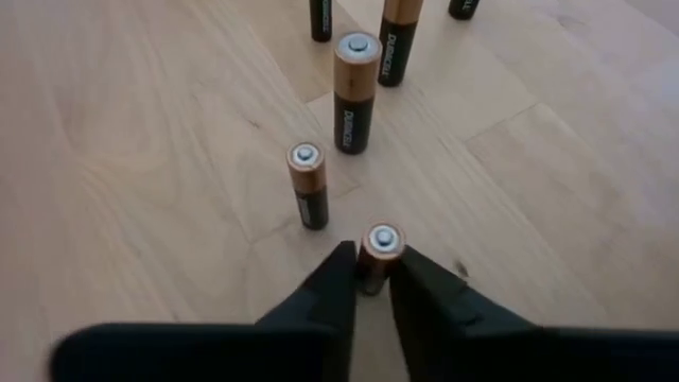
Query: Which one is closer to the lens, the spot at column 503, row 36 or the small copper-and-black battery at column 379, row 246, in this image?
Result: The small copper-and-black battery at column 379, row 246.
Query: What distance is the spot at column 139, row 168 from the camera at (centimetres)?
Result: 13.1cm.
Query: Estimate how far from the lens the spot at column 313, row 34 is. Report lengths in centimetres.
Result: 16.1cm.
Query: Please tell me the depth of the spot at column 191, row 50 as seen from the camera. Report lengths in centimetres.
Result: 15.9cm.
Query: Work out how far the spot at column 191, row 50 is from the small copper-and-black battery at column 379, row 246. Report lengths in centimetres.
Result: 13.5cm.
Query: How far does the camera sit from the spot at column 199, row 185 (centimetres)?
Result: 12.8cm.
